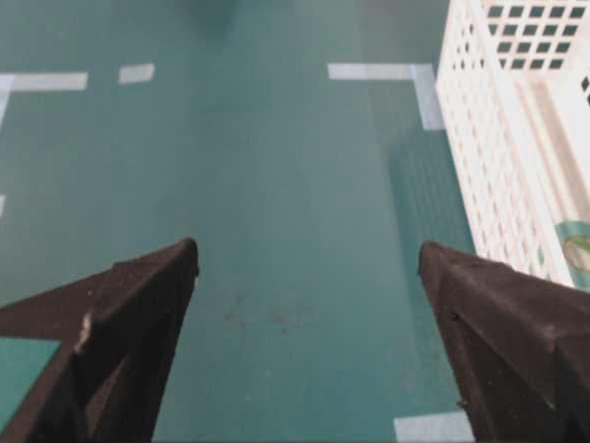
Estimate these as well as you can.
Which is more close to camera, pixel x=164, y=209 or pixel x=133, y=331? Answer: pixel x=133, y=331
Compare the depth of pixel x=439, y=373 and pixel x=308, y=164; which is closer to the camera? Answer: pixel x=439, y=373
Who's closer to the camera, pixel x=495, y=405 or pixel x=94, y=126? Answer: pixel x=495, y=405
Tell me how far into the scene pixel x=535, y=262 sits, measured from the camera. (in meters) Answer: 0.335
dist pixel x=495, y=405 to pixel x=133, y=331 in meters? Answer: 0.066
